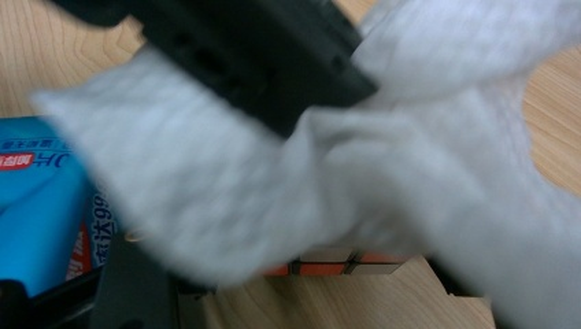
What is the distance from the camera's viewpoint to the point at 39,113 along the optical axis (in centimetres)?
18.2

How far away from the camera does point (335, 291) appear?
13.4cm

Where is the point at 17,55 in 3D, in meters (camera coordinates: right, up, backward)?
(-0.194, 0.078, -0.211)

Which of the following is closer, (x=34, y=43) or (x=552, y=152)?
(x=552, y=152)

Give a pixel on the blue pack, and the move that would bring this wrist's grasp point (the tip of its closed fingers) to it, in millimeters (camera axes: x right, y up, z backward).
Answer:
(40, 206), offset (-68, -1, 43)

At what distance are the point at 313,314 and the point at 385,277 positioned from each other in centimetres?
3.8

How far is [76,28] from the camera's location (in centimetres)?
23.4

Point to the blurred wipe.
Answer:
[356, 178]

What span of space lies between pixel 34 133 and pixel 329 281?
0.409 ft

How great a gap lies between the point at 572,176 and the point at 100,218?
24.5 centimetres

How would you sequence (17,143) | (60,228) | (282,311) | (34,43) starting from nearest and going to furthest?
(60,228)
(17,143)
(282,311)
(34,43)

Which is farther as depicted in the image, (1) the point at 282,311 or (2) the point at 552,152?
(2) the point at 552,152

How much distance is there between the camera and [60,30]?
0.757ft

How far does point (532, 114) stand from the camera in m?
0.21

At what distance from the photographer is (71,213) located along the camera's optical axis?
7.2 cm

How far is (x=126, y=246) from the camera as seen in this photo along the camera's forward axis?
65 mm

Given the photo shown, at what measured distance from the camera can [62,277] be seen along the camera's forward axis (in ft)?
0.21

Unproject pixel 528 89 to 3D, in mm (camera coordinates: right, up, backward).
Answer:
(181, 57, -224)

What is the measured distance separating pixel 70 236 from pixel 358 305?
112mm
